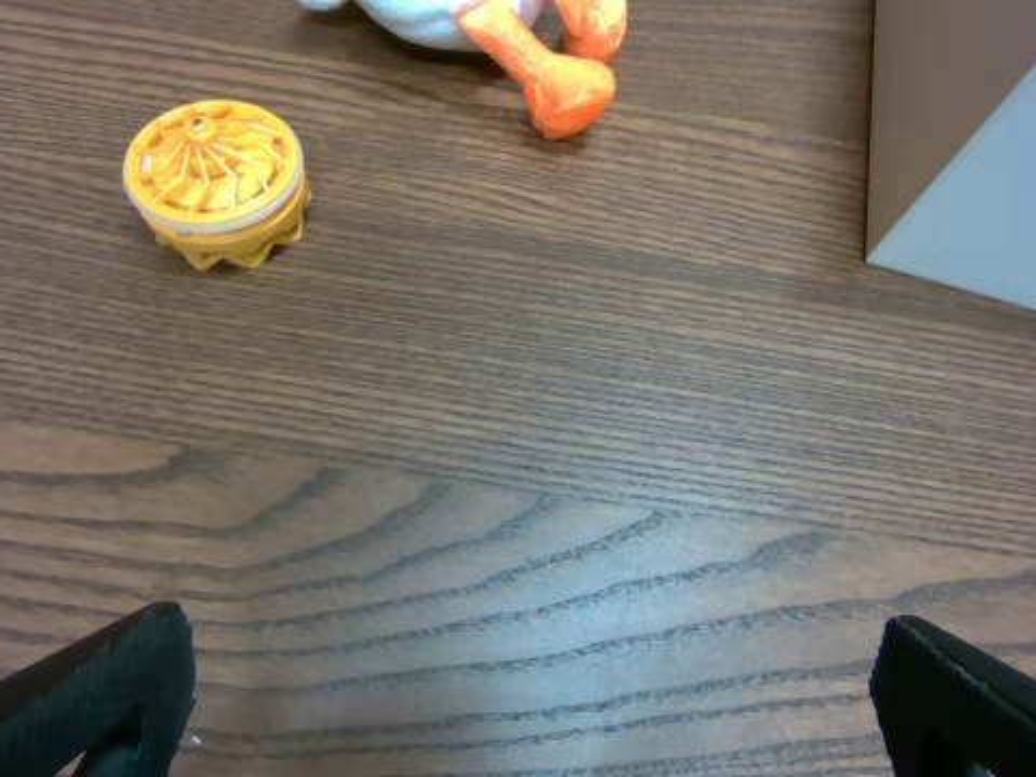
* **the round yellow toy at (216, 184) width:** 5.0 centimeters.
